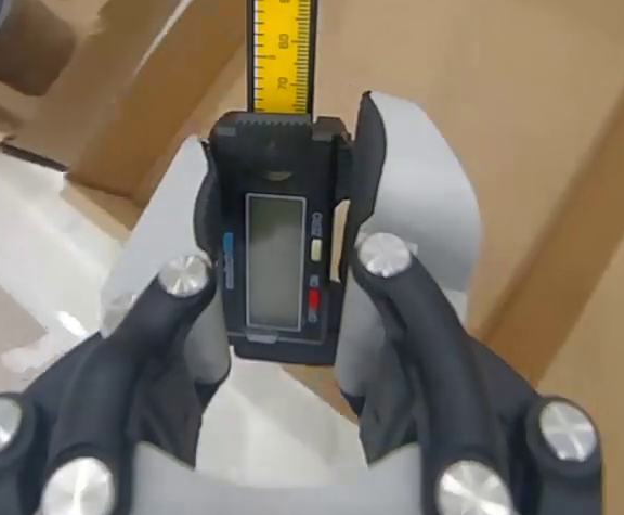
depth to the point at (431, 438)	3 in
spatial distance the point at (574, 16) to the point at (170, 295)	12 in
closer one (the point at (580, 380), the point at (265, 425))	the point at (580, 380)
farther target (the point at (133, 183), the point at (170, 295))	the point at (133, 183)
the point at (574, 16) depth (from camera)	11 in
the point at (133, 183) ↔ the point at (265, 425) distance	6 in
